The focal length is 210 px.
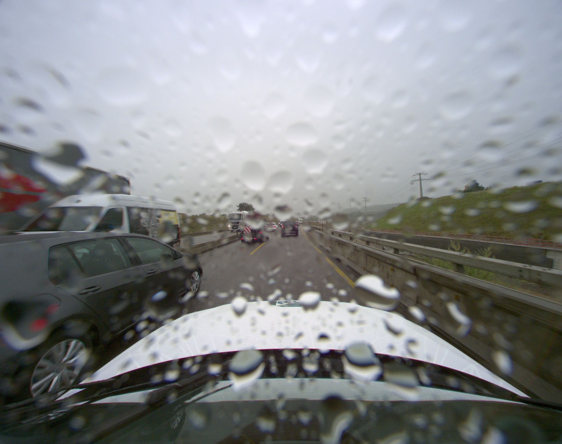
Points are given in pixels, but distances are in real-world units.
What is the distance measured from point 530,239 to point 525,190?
111 ft

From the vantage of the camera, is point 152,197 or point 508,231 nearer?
point 152,197

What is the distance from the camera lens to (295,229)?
2061cm

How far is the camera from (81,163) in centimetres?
860

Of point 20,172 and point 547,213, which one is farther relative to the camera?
point 547,213

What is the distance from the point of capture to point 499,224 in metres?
46.5

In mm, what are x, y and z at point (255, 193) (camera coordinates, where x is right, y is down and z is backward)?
(-2028, -1872, -14583)

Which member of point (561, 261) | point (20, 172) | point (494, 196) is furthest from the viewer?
point (494, 196)

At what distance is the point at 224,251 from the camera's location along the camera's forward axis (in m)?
11.4

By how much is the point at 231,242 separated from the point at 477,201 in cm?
8149

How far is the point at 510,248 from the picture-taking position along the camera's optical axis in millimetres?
37574

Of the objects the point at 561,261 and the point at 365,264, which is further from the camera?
the point at 561,261

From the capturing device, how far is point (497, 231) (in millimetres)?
44473

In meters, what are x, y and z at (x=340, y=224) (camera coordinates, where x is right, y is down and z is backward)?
(4.42, 0.31, -16.60)

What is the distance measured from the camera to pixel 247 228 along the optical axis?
14487mm

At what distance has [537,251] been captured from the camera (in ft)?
108

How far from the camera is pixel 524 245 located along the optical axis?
34.9 metres

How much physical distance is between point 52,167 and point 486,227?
6874cm

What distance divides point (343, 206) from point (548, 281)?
38.8 metres

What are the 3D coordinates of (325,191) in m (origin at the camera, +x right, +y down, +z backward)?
(3.26, -2.30, -16.79)

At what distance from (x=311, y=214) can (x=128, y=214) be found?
1230cm

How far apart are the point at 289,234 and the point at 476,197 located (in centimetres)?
8508

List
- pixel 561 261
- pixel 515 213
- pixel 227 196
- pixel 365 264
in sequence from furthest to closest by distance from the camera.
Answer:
pixel 515 213, pixel 561 261, pixel 227 196, pixel 365 264
